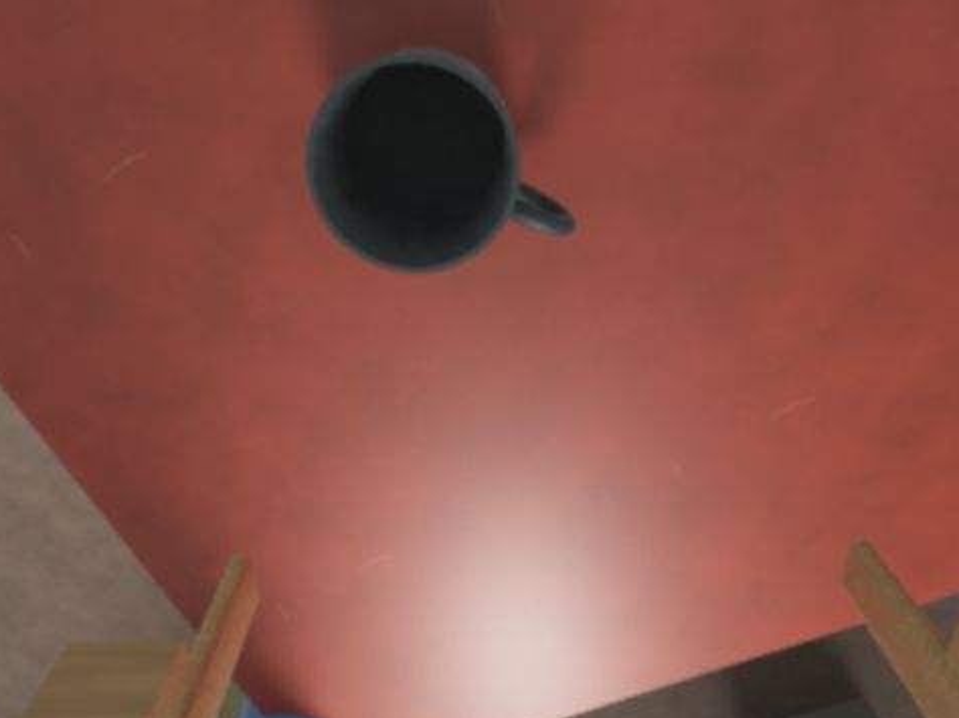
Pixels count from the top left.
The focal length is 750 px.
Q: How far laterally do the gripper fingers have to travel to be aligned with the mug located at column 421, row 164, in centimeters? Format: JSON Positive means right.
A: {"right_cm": -4}
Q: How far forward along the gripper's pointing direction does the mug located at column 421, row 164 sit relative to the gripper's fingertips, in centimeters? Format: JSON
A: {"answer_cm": 32}
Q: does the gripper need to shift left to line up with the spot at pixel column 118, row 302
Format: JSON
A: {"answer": true}
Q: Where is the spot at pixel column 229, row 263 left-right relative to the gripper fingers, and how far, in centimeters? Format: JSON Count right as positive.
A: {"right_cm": -15}
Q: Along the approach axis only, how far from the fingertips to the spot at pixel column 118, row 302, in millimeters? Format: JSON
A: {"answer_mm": 323}
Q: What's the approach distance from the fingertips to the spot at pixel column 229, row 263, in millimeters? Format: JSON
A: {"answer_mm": 323}
